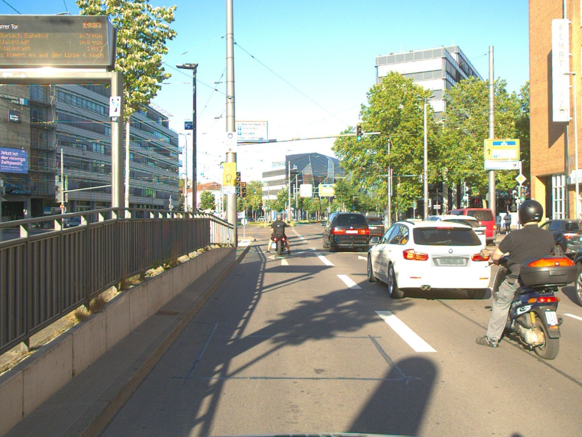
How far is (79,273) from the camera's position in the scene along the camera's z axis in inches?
218

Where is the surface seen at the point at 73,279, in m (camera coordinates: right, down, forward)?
(-1.99, 0.53, 5.38)

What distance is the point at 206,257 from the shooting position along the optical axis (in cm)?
1442

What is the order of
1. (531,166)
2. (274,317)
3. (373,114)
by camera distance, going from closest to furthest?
(274,317), (531,166), (373,114)

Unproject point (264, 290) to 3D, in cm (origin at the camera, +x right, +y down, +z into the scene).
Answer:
(-56, 146, 1242)

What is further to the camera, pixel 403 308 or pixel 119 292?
pixel 403 308

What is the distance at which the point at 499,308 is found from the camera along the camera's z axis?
7.06 metres

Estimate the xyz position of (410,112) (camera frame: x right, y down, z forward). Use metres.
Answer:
(16.09, -13.60, 79.06)

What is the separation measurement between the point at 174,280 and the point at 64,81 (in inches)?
147

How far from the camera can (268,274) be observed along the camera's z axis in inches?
626

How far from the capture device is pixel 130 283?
7267 millimetres

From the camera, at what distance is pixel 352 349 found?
6904 mm

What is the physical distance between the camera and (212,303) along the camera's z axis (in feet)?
34.4

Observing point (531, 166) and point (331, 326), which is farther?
point (531, 166)

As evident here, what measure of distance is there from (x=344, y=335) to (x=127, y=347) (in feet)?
9.30

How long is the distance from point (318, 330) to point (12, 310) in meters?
4.60

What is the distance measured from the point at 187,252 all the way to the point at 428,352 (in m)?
6.82

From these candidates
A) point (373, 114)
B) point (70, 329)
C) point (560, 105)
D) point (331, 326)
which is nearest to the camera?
point (70, 329)

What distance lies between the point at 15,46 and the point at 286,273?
32.8 ft

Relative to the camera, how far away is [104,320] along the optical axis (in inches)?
230

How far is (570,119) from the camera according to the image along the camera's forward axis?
114ft

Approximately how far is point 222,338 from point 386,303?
407cm

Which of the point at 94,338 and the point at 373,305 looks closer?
the point at 94,338
